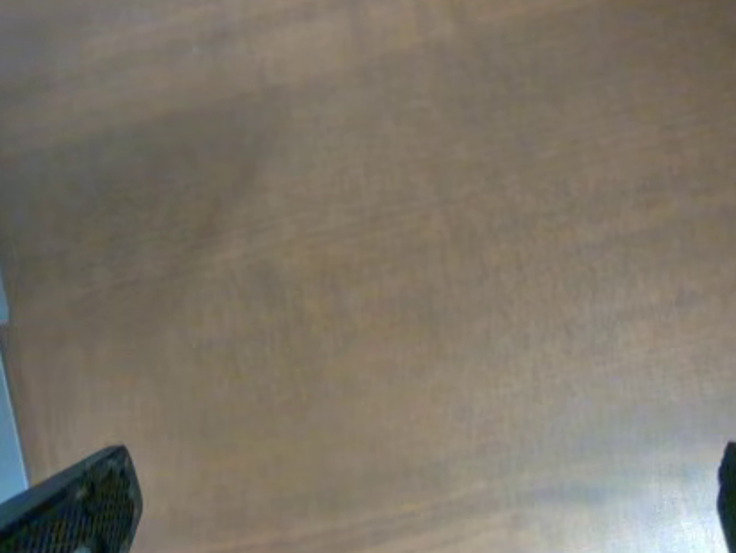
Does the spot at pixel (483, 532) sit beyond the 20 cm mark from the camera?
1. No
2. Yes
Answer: 2. Yes
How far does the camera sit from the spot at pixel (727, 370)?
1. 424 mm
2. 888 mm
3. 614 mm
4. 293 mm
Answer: 4. 293 mm
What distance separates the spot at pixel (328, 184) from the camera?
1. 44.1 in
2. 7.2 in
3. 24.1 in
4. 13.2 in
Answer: 4. 13.2 in
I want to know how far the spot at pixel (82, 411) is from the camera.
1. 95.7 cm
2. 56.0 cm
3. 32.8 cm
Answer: 3. 32.8 cm
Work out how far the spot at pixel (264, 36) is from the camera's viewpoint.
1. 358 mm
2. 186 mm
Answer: 1. 358 mm
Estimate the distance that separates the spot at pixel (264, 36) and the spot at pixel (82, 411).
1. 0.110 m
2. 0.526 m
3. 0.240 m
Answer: 3. 0.240 m
